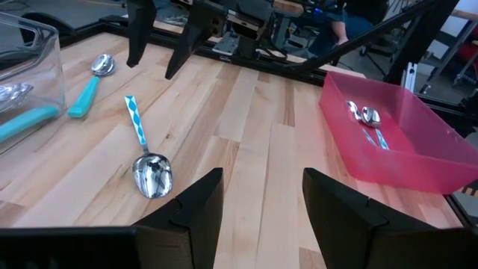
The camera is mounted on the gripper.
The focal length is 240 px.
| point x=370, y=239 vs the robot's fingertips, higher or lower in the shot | lower |
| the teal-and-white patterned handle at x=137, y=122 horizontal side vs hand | left |
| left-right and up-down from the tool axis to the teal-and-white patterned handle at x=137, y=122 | 15.7 cm to the left, then 4.1 cm down |
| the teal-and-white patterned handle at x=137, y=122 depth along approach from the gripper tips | 23.0 cm |
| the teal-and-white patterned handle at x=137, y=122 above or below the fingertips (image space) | above |
